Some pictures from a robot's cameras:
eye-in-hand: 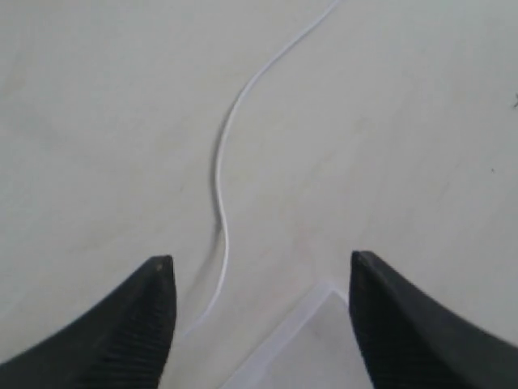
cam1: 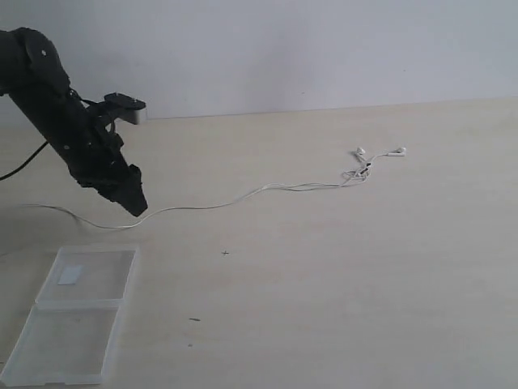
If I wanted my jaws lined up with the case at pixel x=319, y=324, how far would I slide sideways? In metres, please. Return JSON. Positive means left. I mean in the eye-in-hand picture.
{"left_m": -0.026}
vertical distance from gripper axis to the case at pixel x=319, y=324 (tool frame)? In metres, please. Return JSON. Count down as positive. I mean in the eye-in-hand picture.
{"down_m": 0.054}
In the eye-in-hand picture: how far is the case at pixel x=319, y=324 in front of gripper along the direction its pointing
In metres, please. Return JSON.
{"result_m": 0.044}
